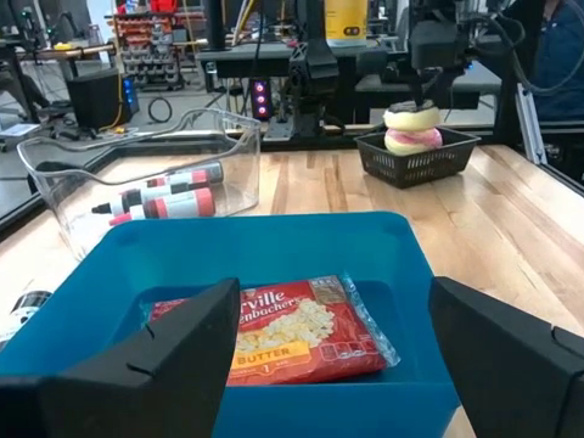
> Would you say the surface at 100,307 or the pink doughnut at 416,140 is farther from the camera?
The pink doughnut at 416,140
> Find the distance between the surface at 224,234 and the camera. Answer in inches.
13.8 inches
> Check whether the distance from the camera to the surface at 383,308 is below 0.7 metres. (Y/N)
Y
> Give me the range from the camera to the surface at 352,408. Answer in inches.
7.7 inches
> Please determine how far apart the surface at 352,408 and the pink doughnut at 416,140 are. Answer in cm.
43.3 centimetres
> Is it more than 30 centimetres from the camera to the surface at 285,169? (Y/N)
Y
